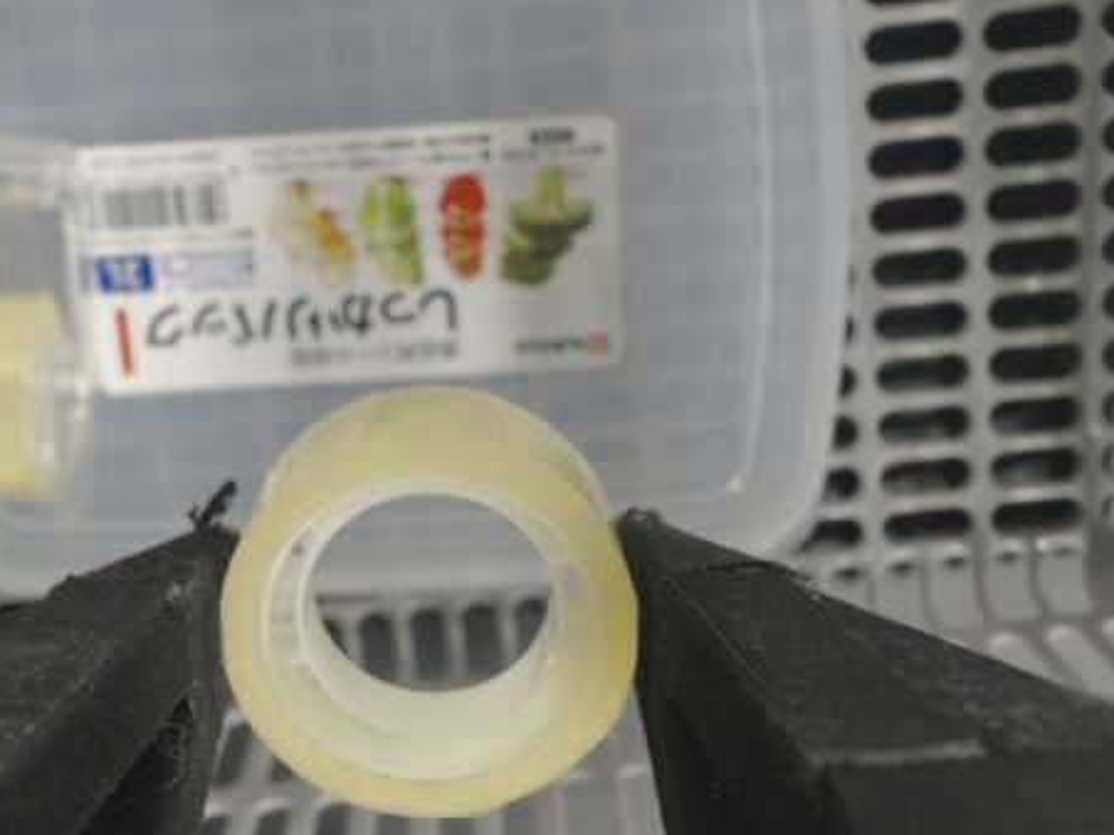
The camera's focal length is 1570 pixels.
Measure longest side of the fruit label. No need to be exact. Somewhere around 12 cm.
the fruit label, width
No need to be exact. Best guess: 5 cm.
